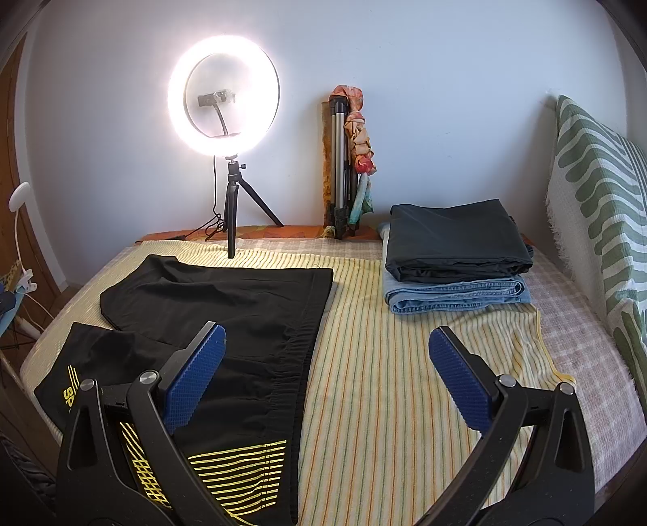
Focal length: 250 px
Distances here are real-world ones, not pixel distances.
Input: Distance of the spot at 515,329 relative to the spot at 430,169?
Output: 0.389 metres
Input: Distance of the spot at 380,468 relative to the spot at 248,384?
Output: 0.161 metres
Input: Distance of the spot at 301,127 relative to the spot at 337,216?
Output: 0.217 metres
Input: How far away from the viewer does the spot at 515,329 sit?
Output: 0.270 metres
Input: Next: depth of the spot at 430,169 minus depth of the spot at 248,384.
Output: 0.274 metres
